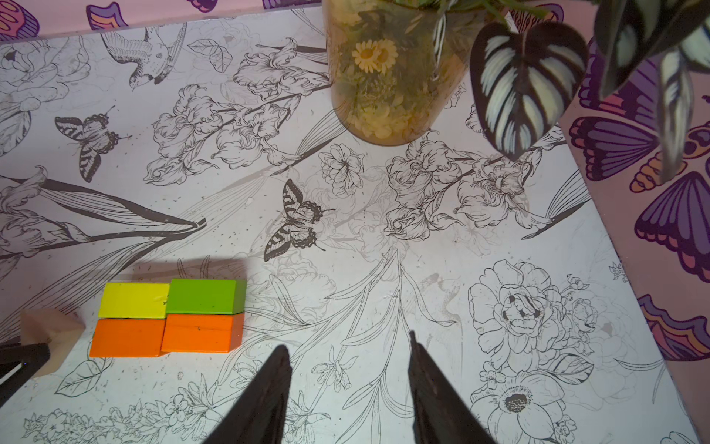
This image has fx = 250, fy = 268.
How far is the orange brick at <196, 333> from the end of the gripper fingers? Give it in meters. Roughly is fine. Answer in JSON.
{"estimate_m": 0.20}
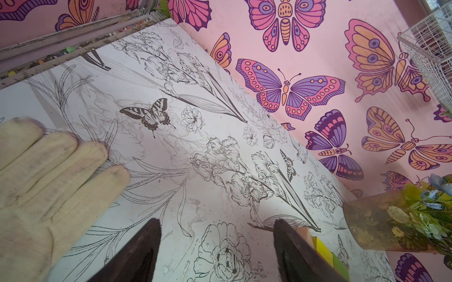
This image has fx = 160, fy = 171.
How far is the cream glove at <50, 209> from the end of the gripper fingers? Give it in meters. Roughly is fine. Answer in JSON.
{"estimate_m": 0.18}
